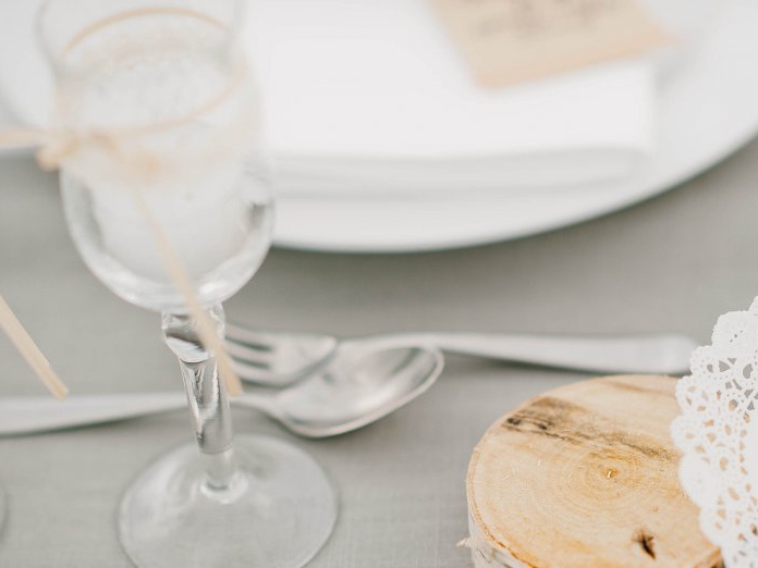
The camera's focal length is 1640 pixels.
[request] I'd like the distance from the camera to the silver fork at (490, 344).
[reply] 583 mm.
[request] From where this photo was taken, how far away is the silver spoon at (293, 406)?
[reply] 568 mm.
[request] Is it point (231, 225) or point (639, 78) that's closer to the camera?
[reply] Point (231, 225).
